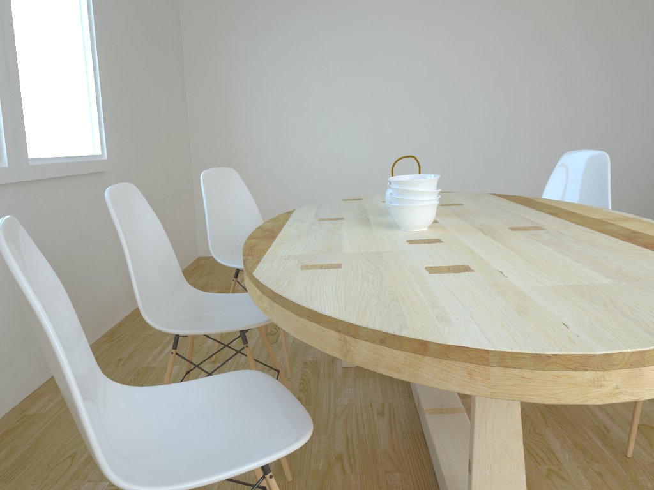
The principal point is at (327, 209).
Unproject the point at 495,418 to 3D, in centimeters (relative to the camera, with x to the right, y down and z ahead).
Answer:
(35, 44, 118)

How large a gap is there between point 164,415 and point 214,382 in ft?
0.47

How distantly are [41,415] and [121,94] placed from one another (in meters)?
2.05

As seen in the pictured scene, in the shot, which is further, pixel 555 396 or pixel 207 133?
pixel 207 133

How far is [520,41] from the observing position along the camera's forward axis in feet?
16.2

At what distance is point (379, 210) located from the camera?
2.18 metres

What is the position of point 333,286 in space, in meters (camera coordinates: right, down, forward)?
(0.01, 0.15, 1.07)

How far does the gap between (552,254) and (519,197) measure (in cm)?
119

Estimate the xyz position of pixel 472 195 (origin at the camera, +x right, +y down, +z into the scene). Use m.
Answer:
(0.65, -0.06, 2.55)

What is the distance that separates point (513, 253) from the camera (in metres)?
1.28

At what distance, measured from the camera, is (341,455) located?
1.81 m

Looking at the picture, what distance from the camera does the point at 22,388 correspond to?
2.34 metres

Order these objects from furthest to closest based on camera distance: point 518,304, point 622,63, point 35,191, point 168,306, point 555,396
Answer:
point 622,63 > point 35,191 > point 168,306 > point 518,304 > point 555,396

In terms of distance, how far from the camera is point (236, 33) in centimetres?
499

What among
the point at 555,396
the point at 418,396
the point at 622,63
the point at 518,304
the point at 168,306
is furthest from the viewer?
the point at 622,63

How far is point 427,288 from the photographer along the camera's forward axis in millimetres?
1021

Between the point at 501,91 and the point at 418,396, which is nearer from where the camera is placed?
the point at 418,396

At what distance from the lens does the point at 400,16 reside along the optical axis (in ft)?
16.2

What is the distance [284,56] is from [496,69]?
6.14 feet

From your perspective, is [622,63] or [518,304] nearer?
[518,304]

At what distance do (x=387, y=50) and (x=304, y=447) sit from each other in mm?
3848

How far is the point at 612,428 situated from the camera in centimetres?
189

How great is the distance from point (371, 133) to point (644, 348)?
14.6 feet
